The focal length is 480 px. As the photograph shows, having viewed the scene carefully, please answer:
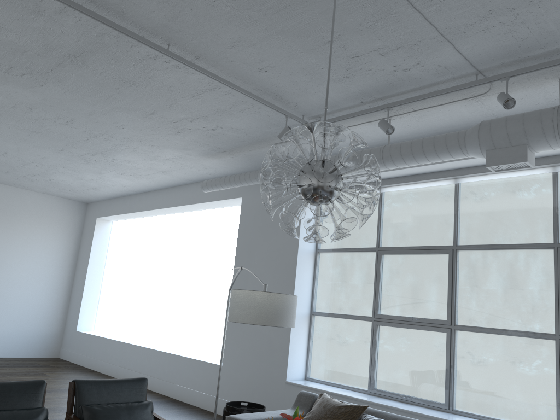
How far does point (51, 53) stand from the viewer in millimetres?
3961

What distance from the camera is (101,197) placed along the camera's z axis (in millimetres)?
9693

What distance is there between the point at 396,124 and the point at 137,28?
251 cm

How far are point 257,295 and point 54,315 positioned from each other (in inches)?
330

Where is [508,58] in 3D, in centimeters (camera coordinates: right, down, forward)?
(159, -105, 337)

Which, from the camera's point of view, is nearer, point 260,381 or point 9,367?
point 260,381

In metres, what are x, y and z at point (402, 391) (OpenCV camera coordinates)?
(4.05, 5.99, 15.99)

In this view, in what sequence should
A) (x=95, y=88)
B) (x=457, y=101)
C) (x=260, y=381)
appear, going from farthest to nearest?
(x=260, y=381) → (x=95, y=88) → (x=457, y=101)

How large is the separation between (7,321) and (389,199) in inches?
500

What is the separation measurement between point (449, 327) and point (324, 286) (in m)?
11.0

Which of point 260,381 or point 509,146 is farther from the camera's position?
point 260,381

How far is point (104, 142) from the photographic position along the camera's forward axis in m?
6.14

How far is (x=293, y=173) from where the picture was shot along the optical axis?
2181 millimetres

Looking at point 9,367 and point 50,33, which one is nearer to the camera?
point 50,33

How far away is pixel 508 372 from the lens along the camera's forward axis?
701 inches

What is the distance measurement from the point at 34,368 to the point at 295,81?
716 cm

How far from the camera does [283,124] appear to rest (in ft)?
16.3

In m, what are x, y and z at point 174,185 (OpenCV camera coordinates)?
(-1.75, -0.40, 8.06)

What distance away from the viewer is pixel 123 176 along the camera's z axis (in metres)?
7.78

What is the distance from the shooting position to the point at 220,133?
539 cm

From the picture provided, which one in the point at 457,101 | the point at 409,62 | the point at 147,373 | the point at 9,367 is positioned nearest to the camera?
the point at 409,62

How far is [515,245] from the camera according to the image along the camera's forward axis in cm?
442

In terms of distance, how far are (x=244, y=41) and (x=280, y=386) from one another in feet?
12.7
